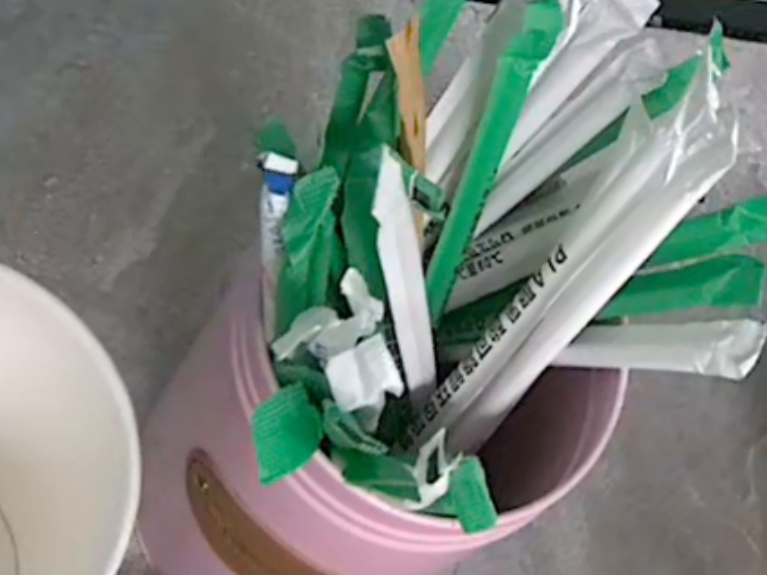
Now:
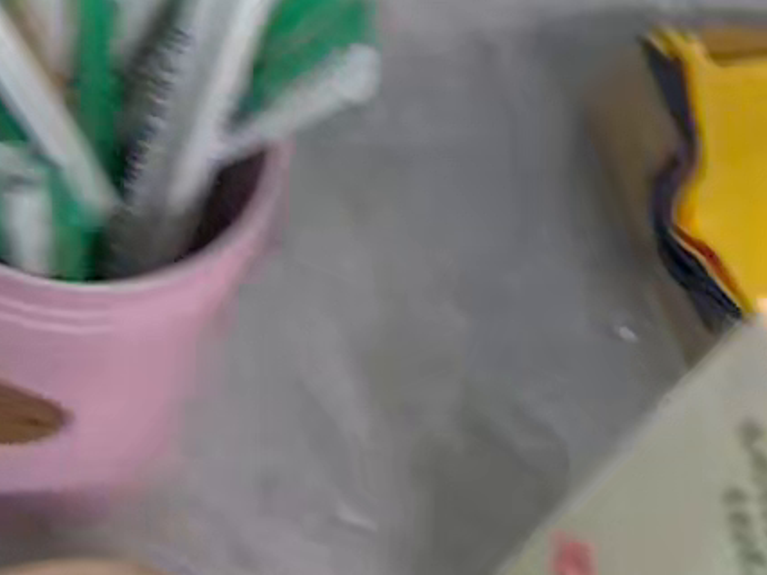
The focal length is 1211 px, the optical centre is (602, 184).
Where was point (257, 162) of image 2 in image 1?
[595, 391]
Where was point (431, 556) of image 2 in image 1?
out of view
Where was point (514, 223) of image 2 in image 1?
[760, 394]
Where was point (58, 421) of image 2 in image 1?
out of view
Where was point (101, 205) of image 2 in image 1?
[428, 385]
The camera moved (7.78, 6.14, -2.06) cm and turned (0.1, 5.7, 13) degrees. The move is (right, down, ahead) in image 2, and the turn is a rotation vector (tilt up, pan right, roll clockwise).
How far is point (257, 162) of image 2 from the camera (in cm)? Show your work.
In image 1: (595, 391)
Lens distortion: small, but non-square pixels can throw off triangulation
Estimated depth: about 35.7 cm
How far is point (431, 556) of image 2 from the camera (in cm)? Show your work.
In image 1: out of view, so can't triangulate
Estimated depth: about 47.4 cm
